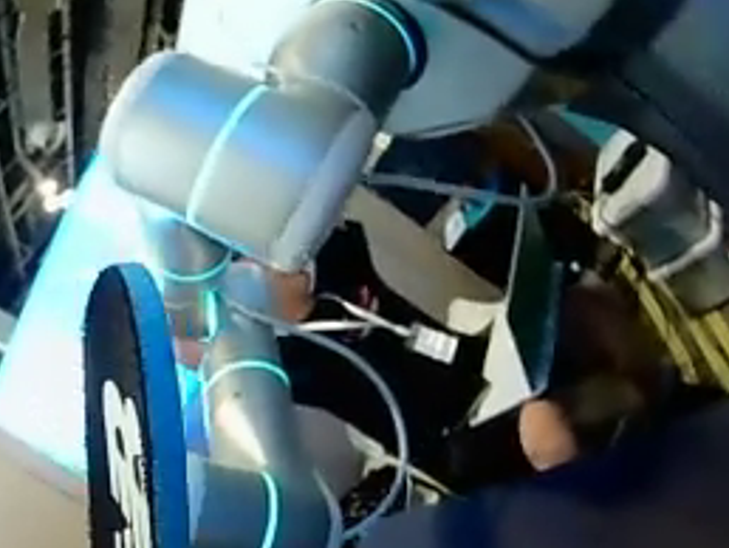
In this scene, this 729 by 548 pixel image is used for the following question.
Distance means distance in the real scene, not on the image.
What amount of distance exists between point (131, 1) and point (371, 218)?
5.772m

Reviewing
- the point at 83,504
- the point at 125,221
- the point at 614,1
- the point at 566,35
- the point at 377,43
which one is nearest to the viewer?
the point at 614,1

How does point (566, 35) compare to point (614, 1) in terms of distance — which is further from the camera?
point (566, 35)

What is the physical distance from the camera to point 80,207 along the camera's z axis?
5.519 ft

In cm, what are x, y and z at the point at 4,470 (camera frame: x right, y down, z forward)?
(-134.7, 72.5, 187.2)

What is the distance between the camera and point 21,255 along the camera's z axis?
285.12 inches

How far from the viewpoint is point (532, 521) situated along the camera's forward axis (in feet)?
2.050

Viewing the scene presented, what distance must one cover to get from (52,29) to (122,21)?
112.2cm

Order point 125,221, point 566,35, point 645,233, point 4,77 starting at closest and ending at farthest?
point 566,35, point 645,233, point 125,221, point 4,77

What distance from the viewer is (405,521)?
927 mm

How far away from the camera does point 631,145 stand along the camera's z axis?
1586 mm

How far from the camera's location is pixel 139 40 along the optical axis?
7041 millimetres

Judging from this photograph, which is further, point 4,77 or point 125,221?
point 4,77

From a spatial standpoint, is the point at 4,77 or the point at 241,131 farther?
the point at 4,77

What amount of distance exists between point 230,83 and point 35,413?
177.1 cm

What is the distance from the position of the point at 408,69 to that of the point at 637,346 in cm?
106.4

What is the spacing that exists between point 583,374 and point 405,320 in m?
0.523

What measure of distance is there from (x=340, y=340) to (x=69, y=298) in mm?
863

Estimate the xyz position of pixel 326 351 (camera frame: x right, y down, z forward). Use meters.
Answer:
(-0.100, 0.203, 1.560)

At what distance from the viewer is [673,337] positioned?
172.4 centimetres

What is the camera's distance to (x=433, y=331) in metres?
1.581

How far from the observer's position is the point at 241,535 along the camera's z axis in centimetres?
43.9

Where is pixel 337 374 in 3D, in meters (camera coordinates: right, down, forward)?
(-0.069, 0.260, 1.548)
